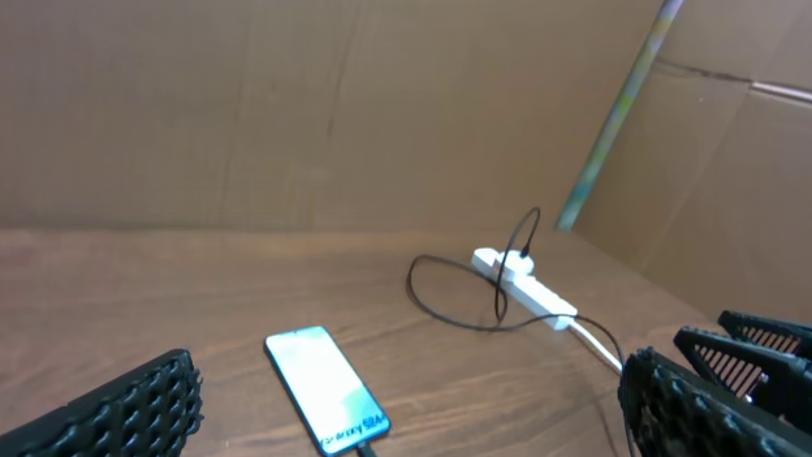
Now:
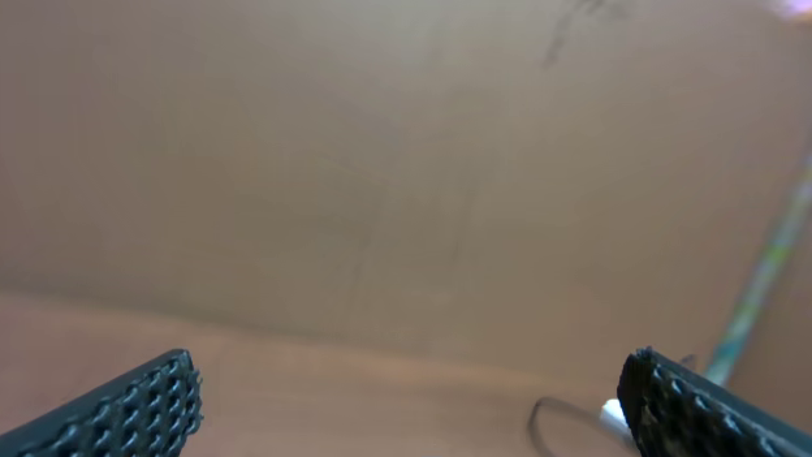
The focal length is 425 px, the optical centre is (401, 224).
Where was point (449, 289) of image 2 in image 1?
[326, 166]
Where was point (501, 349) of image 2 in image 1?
[384, 215]
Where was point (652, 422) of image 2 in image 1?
on the gripper
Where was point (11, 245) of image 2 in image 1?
out of view
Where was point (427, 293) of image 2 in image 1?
[304, 172]
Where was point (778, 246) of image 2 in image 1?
[627, 98]
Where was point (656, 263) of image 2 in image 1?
[523, 122]
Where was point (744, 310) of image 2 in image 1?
[596, 157]
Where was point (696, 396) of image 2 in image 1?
on the gripper
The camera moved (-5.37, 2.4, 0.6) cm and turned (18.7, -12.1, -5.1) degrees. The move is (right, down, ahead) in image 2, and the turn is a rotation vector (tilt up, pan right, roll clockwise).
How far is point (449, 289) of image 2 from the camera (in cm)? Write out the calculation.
In image 1: (326, 166)
Lens distortion: small
With the camera's turn undone = (326, 166) rotated by (-18.7, 12.1, 5.1) degrees = (416, 304)
Parallax in x = 416 - 449 = -33 px
Pixels from centre = 416 - 401 = 15 px
Depth = (focal length * move right - pixels from centre * move ahead) / parallax = (425 * (-5.37) - 15 * 0.6) / (-33) = (-2282.25 - 9) / (-33) = -2291.25 / (-33) = 69.4 cm
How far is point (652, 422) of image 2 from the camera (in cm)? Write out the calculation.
In image 1: it moves with the camera, so can't triangulate
Estimated depth ~ 8.0 cm
